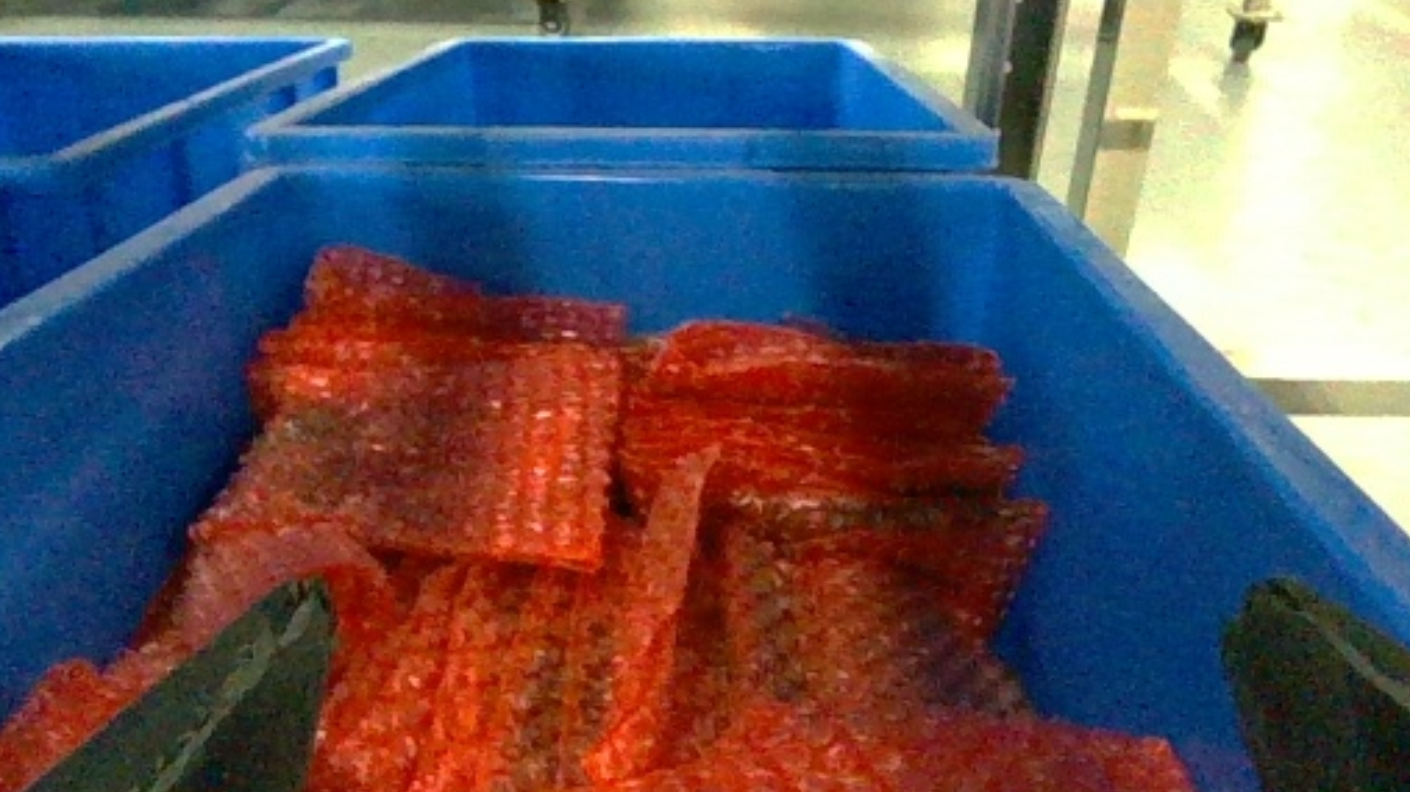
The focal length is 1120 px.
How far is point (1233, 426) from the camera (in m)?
0.266
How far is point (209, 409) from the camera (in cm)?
42.5
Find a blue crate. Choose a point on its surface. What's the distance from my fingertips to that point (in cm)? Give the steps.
Where the fingertips would meet: at (771, 607), depth ≈ 10.1 cm
Blue crate: at (479, 101), depth ≈ 92.8 cm
Ahead = object depth − fingertip depth = 92.8 − 10.1 = 82.7 cm
Right of the fingertips ≈ -16.9 cm
Down from the fingertips ≈ -23.5 cm
Total distance = √(ahead² + right² + down²) = √(82.7² + (-16.9)² + (-23.5)²) = 87.6 cm
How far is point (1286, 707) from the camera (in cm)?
9.3
